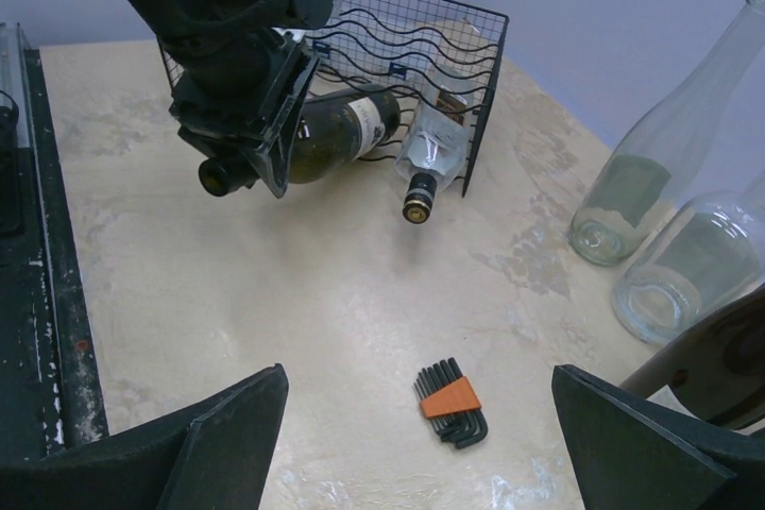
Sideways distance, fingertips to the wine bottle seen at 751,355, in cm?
Around 20.8 centimetres to the right.
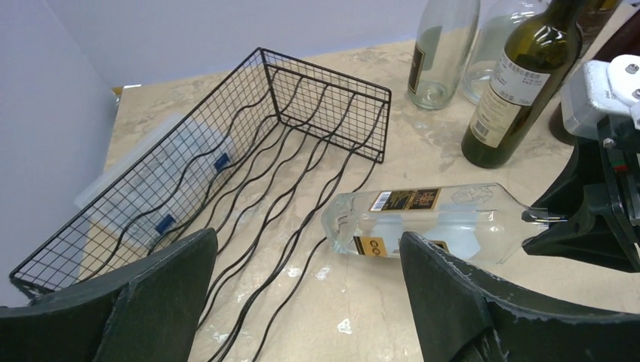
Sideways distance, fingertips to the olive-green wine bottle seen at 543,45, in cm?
Around 23.4 centimetres to the right.
